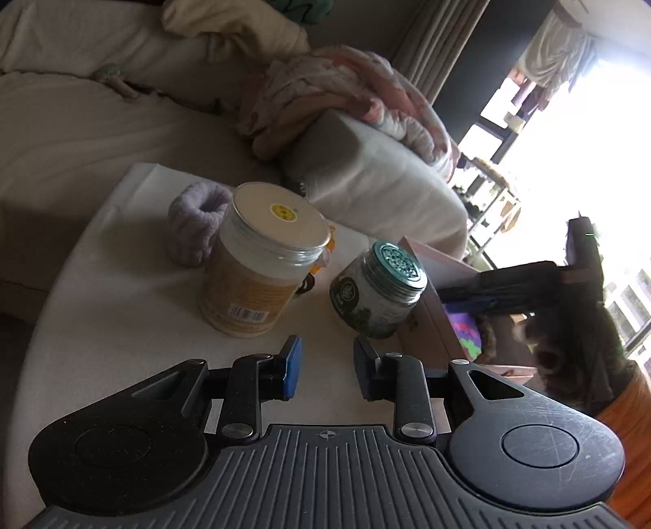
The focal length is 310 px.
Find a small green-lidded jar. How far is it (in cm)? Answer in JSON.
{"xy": [378, 293], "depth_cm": 26.5}
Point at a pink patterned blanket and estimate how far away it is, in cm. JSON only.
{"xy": [345, 93], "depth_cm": 56.2}
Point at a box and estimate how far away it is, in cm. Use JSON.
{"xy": [427, 325], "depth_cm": 30.3}
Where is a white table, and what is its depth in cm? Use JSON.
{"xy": [101, 304], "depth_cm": 17.9}
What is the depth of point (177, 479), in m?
0.043
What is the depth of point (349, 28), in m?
0.855
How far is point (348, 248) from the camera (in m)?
0.414
